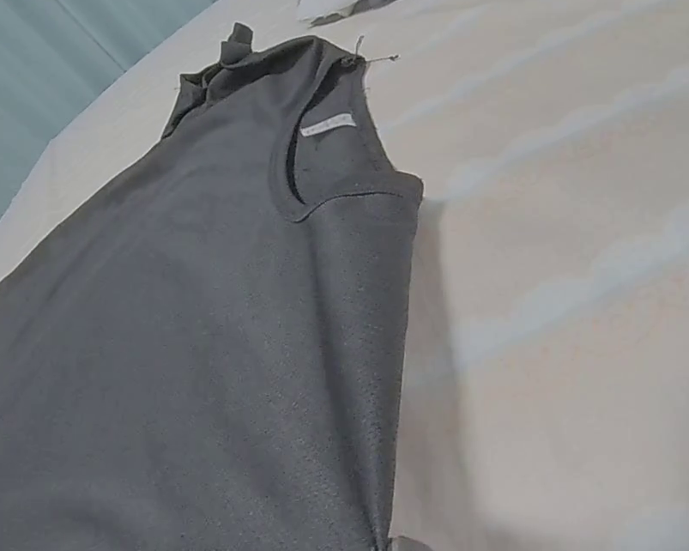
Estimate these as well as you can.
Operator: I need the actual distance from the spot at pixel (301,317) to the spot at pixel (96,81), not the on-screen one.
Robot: 180.3 cm.
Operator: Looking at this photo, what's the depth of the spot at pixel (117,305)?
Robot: 27.6 cm.
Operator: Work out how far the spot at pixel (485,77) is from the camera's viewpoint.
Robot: 23.3 cm.
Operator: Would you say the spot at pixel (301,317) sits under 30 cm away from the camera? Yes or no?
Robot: Yes.
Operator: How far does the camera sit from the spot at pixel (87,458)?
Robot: 20.4 cm.
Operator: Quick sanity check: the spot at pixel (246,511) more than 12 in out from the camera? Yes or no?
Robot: No.
